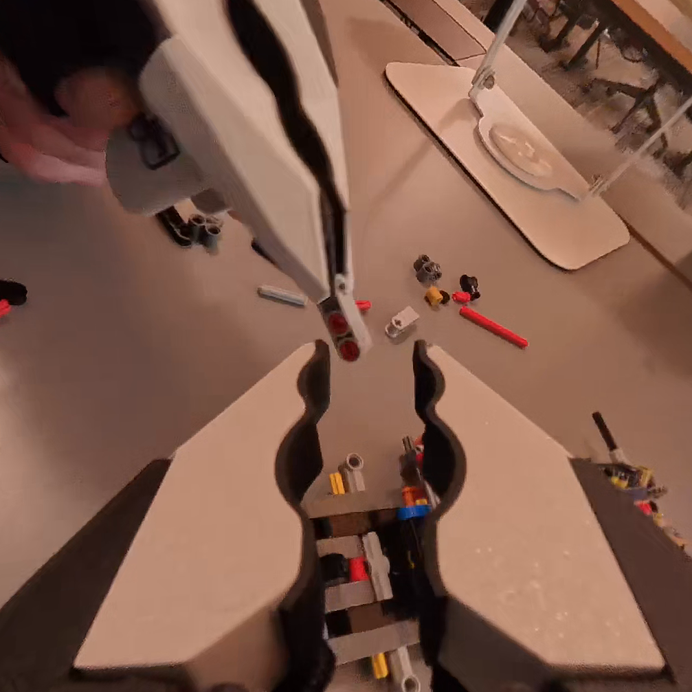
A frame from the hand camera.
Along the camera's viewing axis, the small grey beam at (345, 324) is 15.3 centimetres out.
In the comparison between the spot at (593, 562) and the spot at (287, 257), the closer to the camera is the spot at (593, 562).
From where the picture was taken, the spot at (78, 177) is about 21.7 centimetres away.
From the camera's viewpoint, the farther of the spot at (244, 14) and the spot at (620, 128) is the spot at (620, 128).
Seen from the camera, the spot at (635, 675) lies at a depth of 5.7 centimetres.
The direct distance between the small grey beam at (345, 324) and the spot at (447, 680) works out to 13.1 centimetres.
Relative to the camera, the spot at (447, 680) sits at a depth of 18.1 centimetres.
